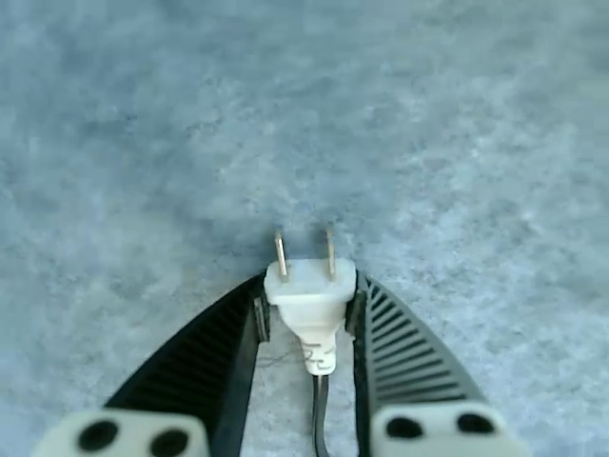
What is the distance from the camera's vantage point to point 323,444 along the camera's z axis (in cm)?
16.7

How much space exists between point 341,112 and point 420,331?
2.20 inches

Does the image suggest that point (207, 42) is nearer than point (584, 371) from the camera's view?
Yes

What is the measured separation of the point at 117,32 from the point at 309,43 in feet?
0.139

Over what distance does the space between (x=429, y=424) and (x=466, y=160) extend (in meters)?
0.062

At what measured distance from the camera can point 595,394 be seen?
0.495ft

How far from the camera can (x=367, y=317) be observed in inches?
4.26

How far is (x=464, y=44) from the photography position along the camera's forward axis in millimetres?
91

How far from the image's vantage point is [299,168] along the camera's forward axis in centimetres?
11.1

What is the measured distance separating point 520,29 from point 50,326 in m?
0.164

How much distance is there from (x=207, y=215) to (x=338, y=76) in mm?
52

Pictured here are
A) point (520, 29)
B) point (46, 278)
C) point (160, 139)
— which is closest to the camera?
point (520, 29)

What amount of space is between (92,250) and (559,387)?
161 mm

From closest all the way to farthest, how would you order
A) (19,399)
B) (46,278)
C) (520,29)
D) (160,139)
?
(520,29) → (160,139) → (46,278) → (19,399)

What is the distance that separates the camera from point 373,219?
0.390 feet

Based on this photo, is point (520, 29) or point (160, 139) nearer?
point (520, 29)

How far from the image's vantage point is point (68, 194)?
0.393ft

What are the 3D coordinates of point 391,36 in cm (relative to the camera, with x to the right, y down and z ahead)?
(1.9, -4.1, 9.2)

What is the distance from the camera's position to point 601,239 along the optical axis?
11.6 cm

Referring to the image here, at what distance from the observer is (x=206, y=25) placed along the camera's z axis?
0.093 meters

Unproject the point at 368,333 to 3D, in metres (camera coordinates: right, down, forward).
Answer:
(0.016, 0.025, 0.103)

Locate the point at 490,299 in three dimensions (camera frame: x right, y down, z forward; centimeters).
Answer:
(5.7, 2.2, 13.1)

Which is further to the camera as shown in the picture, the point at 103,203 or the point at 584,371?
the point at 584,371
